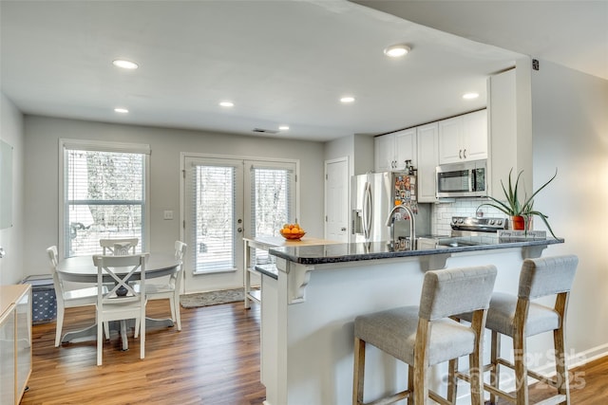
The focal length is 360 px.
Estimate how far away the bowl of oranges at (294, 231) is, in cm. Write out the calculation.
Opposite edges: (279, 231), (305, 231)
Real span ~ 28.2 cm
Span in the image = 305 - 279 = 26 px
Distance from the camera = focal length * real span / span in the image = 360 * 28.2 / 26 = 390.5 cm
